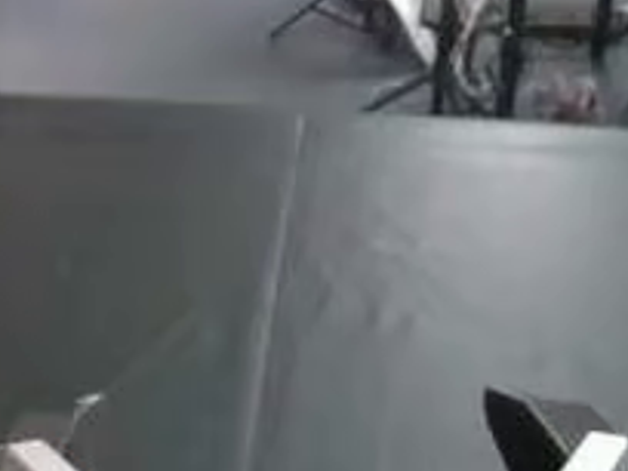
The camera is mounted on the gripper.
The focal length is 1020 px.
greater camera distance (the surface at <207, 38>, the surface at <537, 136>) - the surface at <207, 38>
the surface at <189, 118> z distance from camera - 24 inches
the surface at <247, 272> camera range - 18 inches
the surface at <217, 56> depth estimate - 129 inches
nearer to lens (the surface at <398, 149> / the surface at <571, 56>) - the surface at <398, 149>
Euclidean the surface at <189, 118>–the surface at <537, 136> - 8 inches
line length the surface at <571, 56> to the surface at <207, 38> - 47 inches
